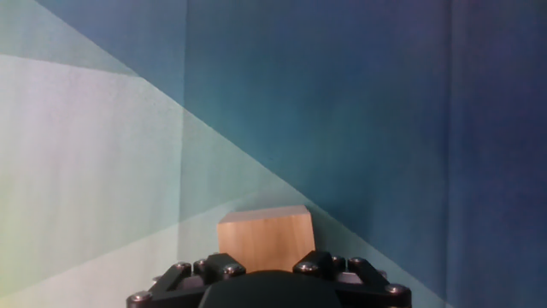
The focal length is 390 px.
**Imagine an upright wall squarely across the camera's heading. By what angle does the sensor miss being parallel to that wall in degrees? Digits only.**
89

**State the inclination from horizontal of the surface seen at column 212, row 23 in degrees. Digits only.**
0

